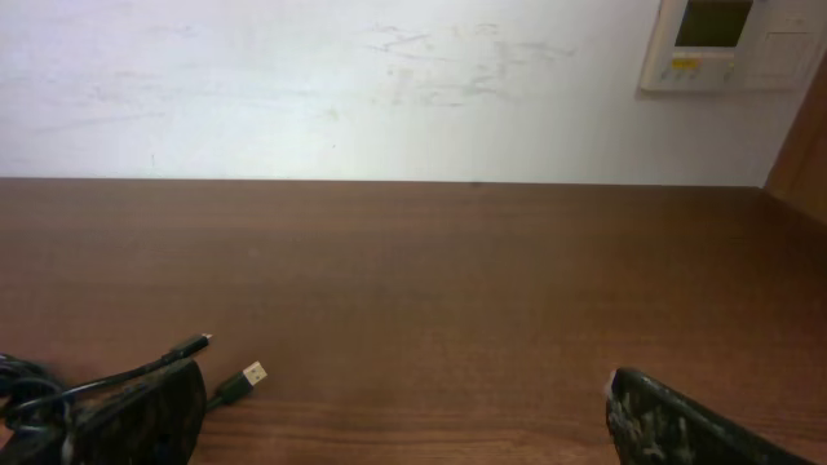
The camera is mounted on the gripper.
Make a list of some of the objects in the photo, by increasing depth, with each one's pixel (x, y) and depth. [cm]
black USB cable: [35, 399], 27.2 cm
white wall thermostat: [710, 45], 54.9 cm

